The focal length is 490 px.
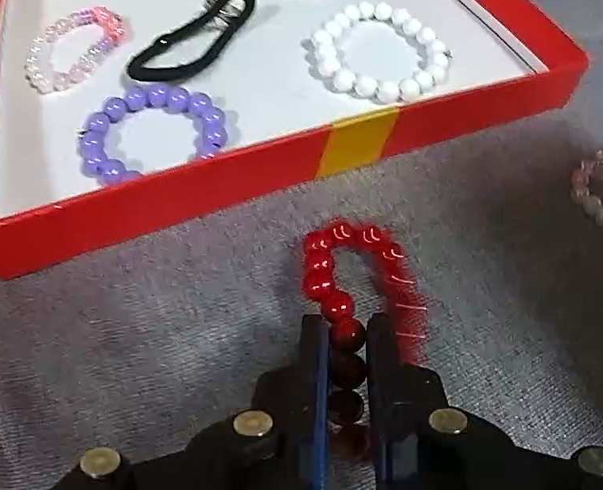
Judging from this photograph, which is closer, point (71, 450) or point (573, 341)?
point (71, 450)

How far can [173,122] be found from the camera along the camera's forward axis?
18.0cm

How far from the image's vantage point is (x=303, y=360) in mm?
101

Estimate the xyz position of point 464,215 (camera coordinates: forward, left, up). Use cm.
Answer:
(16.9, -5.9, 1.0)

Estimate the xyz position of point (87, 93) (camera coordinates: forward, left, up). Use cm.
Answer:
(18.6, 9.1, 6.2)

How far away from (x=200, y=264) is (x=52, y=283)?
0.165 feet

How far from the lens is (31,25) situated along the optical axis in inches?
8.24

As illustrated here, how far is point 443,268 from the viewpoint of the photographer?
0.514 feet

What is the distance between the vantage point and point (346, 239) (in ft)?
0.506

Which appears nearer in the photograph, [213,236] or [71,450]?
[71,450]

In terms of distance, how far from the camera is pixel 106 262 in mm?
150

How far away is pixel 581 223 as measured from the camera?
0.564 feet

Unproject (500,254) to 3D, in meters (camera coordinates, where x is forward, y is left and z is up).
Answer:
(0.161, -0.069, -0.004)

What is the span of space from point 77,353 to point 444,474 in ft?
0.355

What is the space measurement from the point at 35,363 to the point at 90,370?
0.062ft

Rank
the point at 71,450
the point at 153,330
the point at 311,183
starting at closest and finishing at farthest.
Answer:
the point at 71,450 → the point at 153,330 → the point at 311,183

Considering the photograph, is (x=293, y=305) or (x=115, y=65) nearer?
(x=293, y=305)

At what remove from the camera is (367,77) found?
0.190m

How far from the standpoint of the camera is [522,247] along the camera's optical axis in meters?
0.163

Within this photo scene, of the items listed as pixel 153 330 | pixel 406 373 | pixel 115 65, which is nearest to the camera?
pixel 406 373

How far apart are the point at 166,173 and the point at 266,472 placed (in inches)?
3.58

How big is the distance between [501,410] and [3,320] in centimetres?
15.6

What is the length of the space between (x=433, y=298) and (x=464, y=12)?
0.181 m
